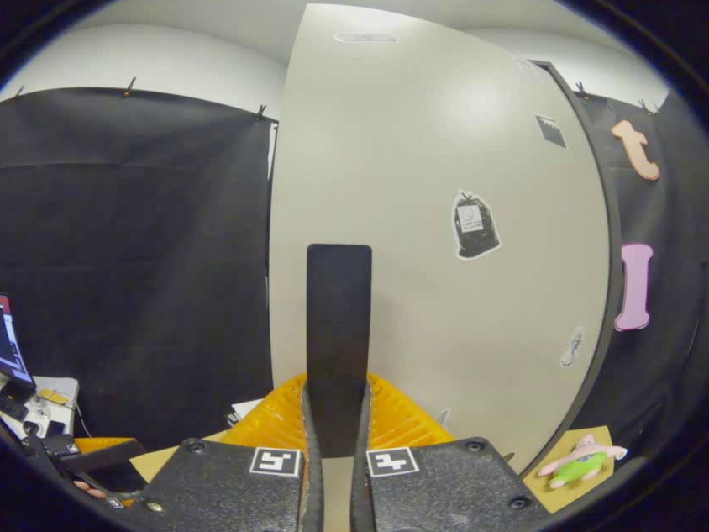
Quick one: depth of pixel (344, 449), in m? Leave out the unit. 0.117
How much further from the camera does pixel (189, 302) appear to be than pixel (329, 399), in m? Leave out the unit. 0.411
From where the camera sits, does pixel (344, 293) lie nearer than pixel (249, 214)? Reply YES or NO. YES
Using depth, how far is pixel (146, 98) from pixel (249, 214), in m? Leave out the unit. 0.496
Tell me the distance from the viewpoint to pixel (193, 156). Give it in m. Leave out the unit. 0.536
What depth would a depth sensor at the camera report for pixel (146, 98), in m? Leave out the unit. 0.411
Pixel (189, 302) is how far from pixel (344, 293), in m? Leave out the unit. 0.557
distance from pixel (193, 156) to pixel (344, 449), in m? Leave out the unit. 0.714
